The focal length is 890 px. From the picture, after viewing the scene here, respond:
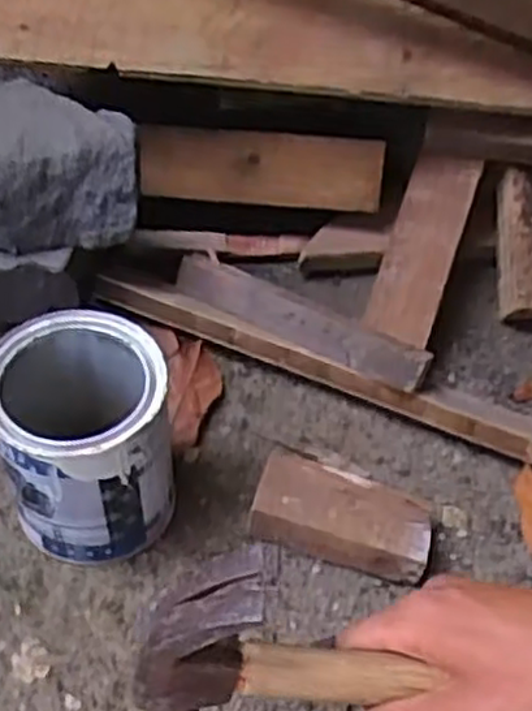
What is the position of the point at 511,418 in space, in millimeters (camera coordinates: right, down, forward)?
(177, 48, 658)

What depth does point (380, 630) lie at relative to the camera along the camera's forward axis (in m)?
0.392

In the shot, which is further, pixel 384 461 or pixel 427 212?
pixel 427 212

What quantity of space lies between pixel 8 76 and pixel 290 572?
1.330ft

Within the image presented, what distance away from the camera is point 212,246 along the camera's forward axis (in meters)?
0.760

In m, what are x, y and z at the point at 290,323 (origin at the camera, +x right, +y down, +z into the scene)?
(0.017, -0.021, 0.670)

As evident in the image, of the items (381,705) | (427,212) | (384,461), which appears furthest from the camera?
(427,212)

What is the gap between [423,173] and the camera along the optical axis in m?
0.738

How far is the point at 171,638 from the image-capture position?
34.6cm

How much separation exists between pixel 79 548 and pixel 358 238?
352mm

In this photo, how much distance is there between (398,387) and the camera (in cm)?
64.6

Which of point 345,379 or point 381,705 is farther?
point 345,379

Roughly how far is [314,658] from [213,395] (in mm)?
310

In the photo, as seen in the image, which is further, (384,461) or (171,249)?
(171,249)

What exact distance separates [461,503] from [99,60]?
0.410 meters

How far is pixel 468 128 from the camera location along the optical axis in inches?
28.11

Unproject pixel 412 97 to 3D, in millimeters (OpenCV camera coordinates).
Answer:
(103, -180, 680)

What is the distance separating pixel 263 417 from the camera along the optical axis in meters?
0.667

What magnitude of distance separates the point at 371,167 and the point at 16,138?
0.275 m

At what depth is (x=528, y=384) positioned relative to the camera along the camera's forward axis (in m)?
0.712

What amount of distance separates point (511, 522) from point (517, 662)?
0.274 metres

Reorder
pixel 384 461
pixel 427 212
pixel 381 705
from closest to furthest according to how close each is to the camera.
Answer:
1. pixel 381 705
2. pixel 384 461
3. pixel 427 212

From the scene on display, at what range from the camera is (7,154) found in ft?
2.014
